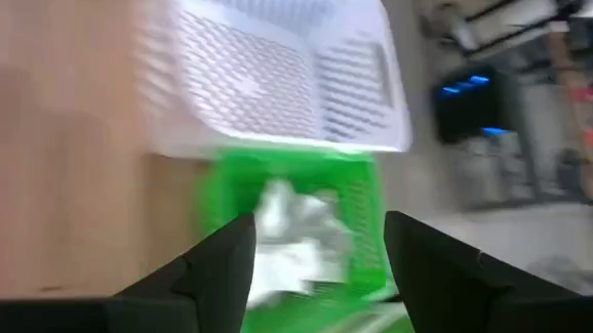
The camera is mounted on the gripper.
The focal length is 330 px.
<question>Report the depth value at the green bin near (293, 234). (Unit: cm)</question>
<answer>26</answer>
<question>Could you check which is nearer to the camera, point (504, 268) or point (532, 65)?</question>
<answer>point (504, 268)</answer>
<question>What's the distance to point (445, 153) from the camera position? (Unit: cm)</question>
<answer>271</answer>
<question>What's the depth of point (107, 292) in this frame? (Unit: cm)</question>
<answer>18</answer>
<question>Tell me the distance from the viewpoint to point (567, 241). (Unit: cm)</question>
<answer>396</answer>
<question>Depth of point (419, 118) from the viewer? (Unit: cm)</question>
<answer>250</answer>
